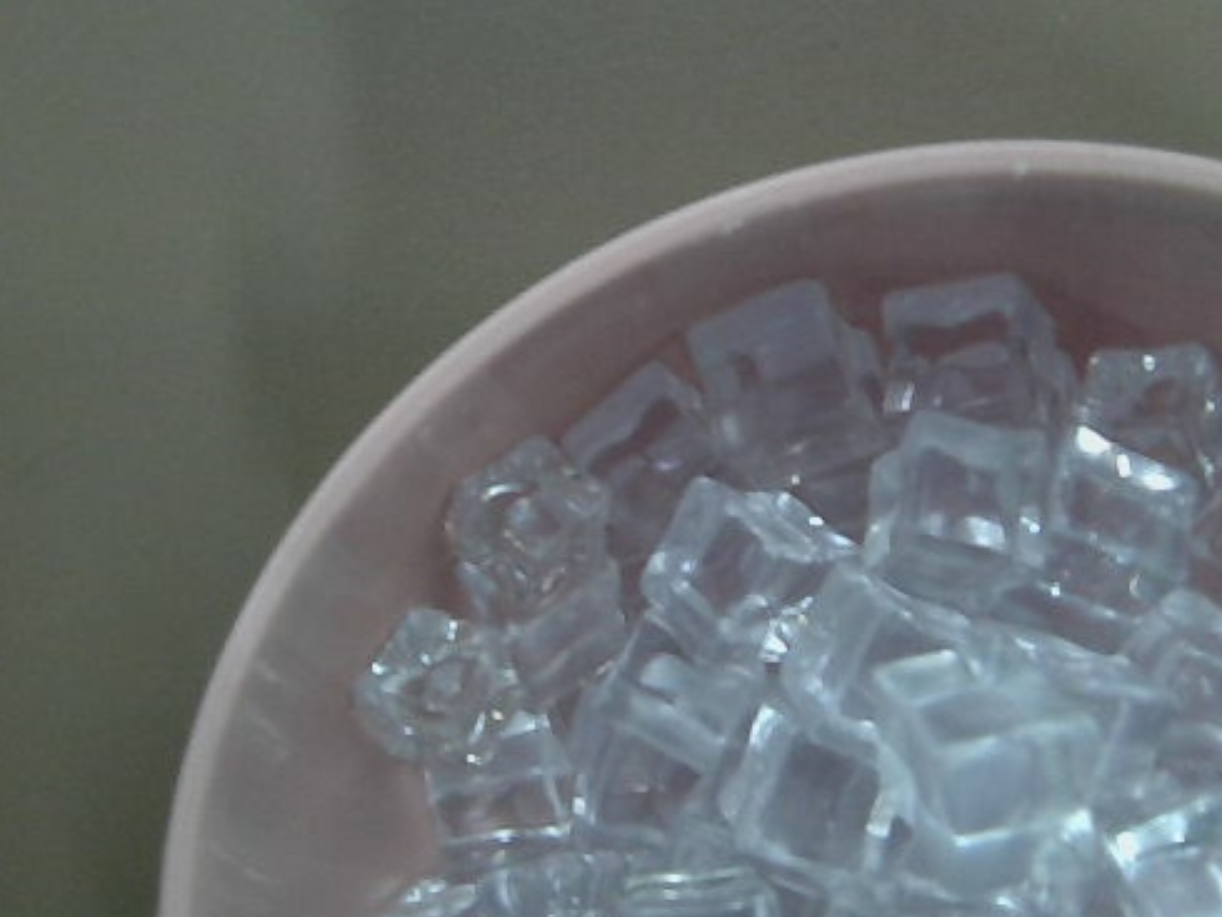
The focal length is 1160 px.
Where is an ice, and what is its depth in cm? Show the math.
Position in the image: (436, 695)
Edges: (393, 754), (483, 631)
Apparent size = sqrt((483 - 393)**2 + (754 - 631)**2) = 152 px
Physical size ~ 2.4 cm
Distance = focal length * physical size / apparent size = 1160 * 2.4 / 152 = 18.3 cm
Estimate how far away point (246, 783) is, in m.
0.145
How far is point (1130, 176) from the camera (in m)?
0.126
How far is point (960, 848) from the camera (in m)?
0.169
